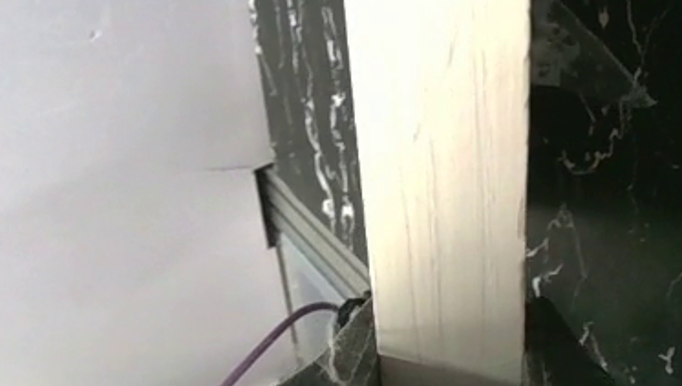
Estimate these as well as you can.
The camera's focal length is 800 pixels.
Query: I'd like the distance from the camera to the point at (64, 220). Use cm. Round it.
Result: 77 centimetres
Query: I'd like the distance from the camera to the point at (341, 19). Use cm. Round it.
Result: 57 centimetres
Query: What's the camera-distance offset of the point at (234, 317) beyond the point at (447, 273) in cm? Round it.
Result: 80 centimetres
